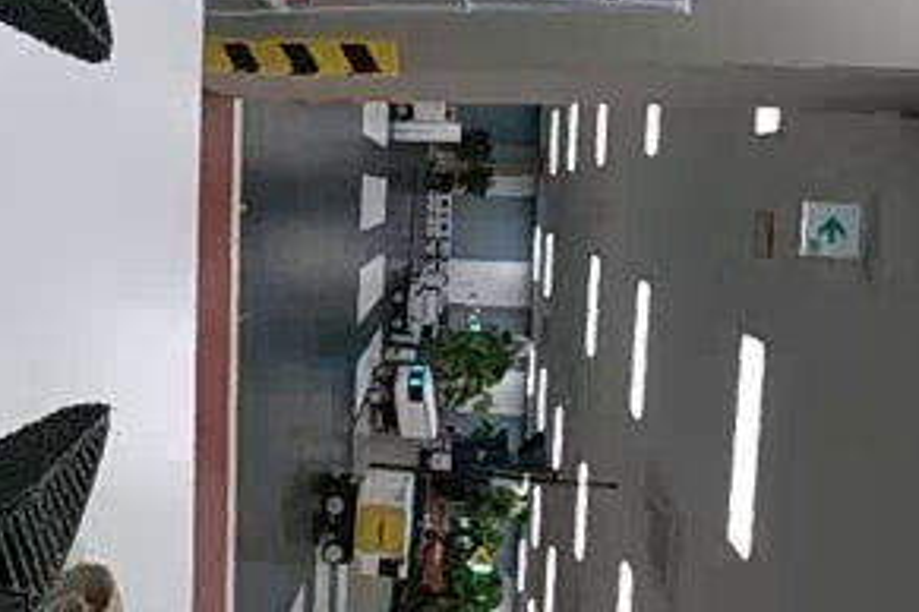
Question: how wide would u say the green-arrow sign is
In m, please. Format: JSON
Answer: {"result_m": 0.24}

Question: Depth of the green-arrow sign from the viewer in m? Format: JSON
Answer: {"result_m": 2.79}

